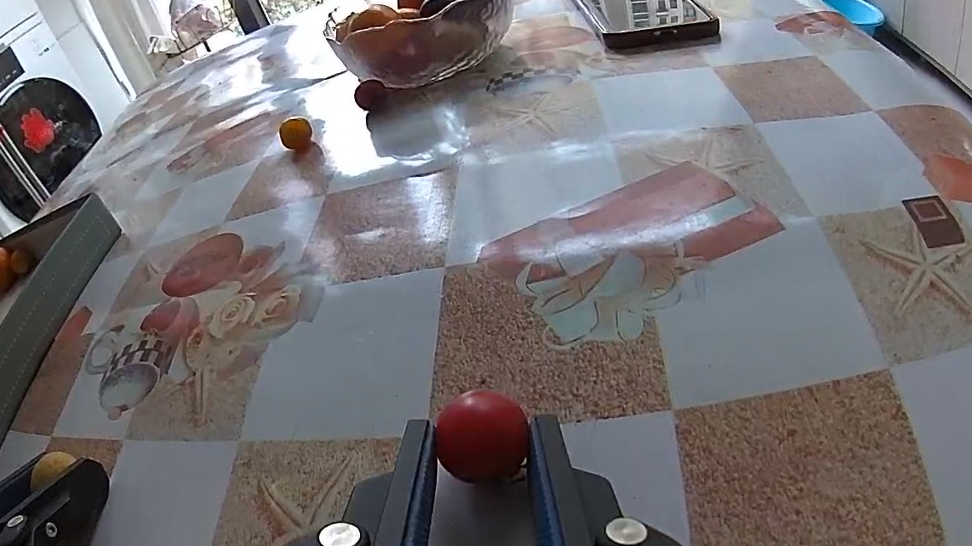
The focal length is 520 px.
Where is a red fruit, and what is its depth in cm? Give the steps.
Pixel: (482, 435)
Opposite edges: (483, 389), (483, 483)
Apparent size = 483 - 389 = 94 px
Physical size: about 2.2 cm
Distance = focal length * physical size / apparent size = 520 * 2.2 / 94 = 12.2 cm
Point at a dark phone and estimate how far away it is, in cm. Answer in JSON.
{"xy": [638, 6], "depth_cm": 28.7}
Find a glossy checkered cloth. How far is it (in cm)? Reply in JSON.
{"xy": [746, 269], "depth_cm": 14.7}
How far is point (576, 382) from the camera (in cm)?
13.9
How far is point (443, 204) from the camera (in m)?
0.21
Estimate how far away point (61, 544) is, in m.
0.14
